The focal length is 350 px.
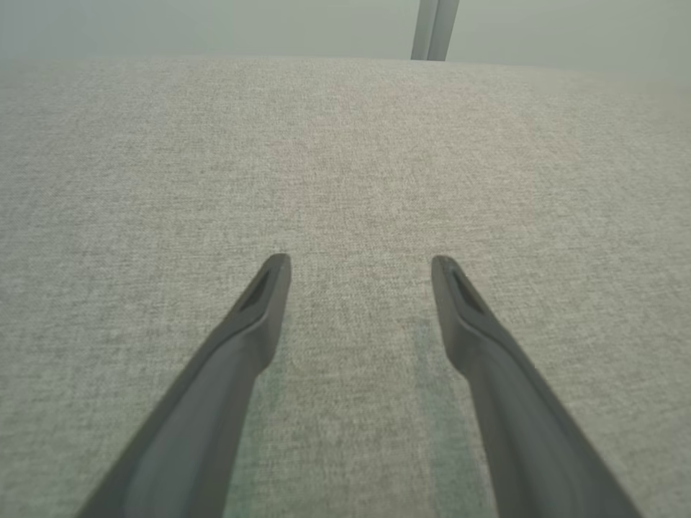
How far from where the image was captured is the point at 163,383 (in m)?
0.102

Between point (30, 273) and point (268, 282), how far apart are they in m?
0.098

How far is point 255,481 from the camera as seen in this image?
0.294 feet

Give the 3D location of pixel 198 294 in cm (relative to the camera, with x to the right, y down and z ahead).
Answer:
(-5.0, 1.2, 12.1)

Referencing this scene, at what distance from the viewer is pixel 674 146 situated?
214mm

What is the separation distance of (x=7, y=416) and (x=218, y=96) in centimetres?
19.6

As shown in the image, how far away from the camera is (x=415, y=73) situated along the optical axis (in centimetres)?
27.7

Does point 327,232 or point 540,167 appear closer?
point 327,232

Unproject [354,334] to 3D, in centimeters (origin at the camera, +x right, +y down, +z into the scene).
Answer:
(0.3, 2.4, 11.5)

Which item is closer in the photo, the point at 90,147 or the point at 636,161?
the point at 90,147

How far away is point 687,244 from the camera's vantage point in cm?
15.2

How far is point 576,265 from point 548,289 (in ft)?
0.068

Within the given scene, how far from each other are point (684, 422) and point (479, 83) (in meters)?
0.252

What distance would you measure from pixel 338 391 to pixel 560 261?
4.07 inches

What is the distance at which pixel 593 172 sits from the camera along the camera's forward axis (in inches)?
7.24

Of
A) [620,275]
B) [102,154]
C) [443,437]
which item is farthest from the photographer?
[102,154]

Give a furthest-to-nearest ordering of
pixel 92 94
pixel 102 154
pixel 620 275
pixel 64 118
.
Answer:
pixel 92 94, pixel 64 118, pixel 102 154, pixel 620 275

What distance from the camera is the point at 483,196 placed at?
16.4 cm

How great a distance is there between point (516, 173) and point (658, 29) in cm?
80.2

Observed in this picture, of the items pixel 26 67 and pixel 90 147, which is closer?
pixel 90 147

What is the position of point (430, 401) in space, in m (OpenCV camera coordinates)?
(0.025, 0.042, 0.104)

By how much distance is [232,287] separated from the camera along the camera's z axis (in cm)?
12.3

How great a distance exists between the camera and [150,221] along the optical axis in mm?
142
